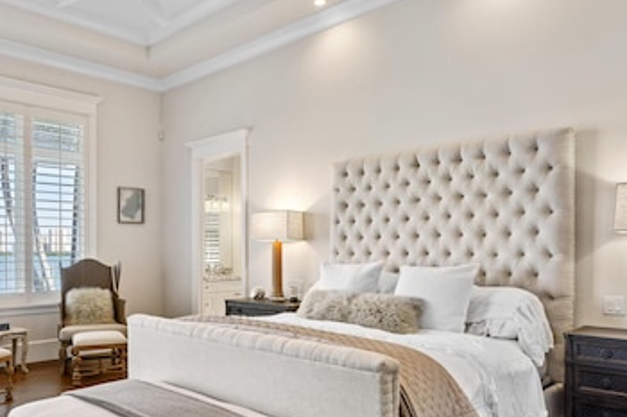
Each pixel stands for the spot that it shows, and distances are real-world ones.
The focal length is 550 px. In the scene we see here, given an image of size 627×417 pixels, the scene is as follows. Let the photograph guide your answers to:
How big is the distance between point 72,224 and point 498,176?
439 centimetres

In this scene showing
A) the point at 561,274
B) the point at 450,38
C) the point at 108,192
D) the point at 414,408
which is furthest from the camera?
the point at 108,192

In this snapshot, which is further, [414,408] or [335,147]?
[335,147]

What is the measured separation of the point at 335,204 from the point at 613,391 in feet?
8.37

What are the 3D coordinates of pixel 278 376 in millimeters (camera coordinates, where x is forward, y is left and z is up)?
(2467, 163, -772)

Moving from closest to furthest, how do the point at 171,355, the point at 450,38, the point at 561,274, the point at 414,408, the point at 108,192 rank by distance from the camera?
the point at 414,408
the point at 171,355
the point at 561,274
the point at 450,38
the point at 108,192

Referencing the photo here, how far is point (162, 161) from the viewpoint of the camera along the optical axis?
6.91 meters

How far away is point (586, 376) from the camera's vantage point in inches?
132

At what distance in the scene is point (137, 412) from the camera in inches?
89.2

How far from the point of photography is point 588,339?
11.0 feet

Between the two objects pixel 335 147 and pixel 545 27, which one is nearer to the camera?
pixel 545 27

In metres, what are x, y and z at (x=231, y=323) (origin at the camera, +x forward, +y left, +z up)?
(3.45, 0.52, -0.74)

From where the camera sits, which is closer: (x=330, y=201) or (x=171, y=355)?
(x=171, y=355)

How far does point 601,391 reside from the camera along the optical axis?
130 inches

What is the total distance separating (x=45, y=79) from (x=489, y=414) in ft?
17.8

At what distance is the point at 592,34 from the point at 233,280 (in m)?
4.64

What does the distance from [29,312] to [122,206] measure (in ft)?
5.40

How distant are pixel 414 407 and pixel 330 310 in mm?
1586

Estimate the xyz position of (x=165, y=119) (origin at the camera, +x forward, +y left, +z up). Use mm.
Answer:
(6899, 1870, 1111)

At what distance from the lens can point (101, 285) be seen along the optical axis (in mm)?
5690

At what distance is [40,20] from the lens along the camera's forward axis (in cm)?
526

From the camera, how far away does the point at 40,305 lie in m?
5.55

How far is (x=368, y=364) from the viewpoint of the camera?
2.16m
